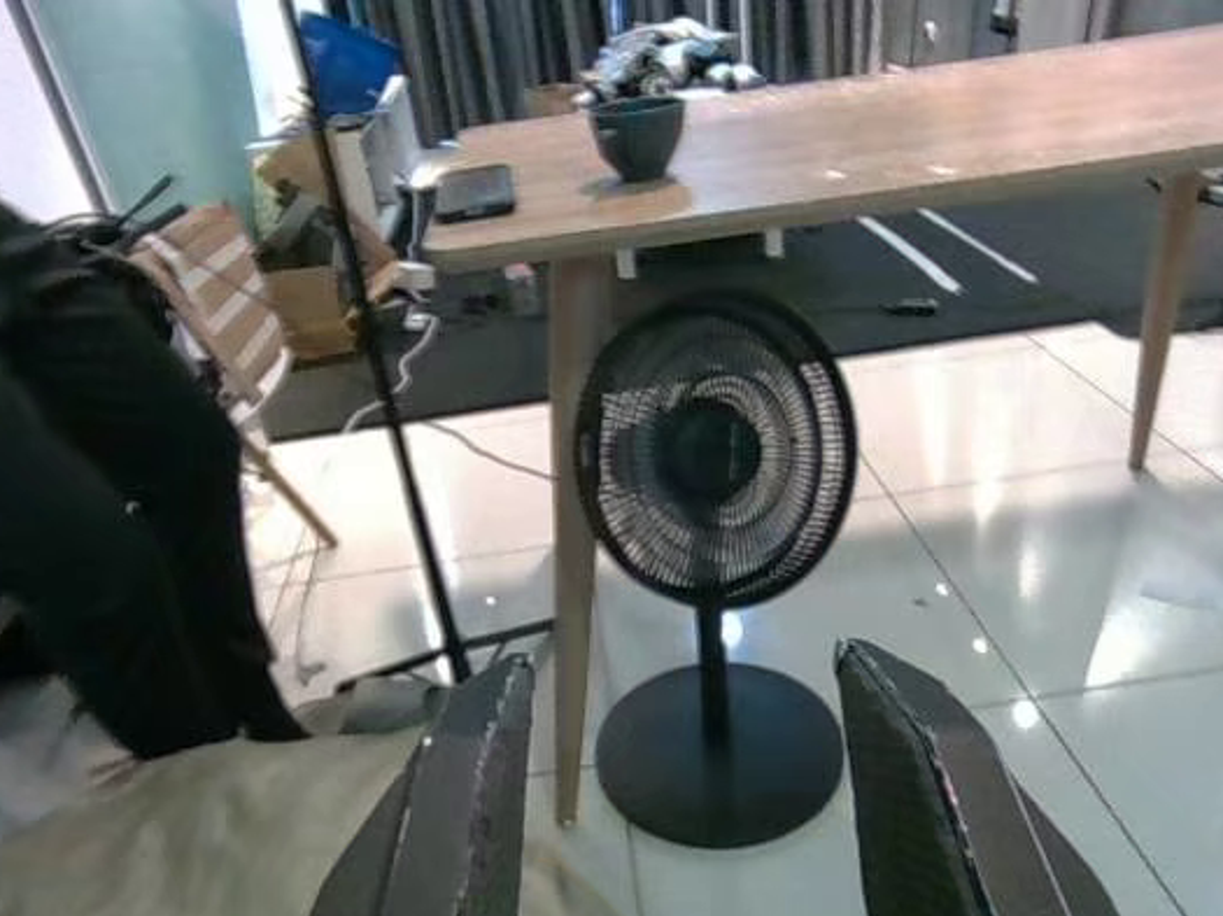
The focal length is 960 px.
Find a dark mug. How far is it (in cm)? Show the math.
Pixel: (637, 134)
Opposite edges: (595, 138), (679, 138)
Apparent size = 679 - 595 = 84 px
True size ≈ 7.5 cm
Distance from the camera = focal length × true size / apparent size = 960 × 7.5 / 84 = 85.7 cm
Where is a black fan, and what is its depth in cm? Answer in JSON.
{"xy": [716, 409], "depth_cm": 91.2}
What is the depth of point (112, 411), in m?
0.916
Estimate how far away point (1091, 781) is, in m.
1.050
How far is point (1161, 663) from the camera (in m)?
1.187
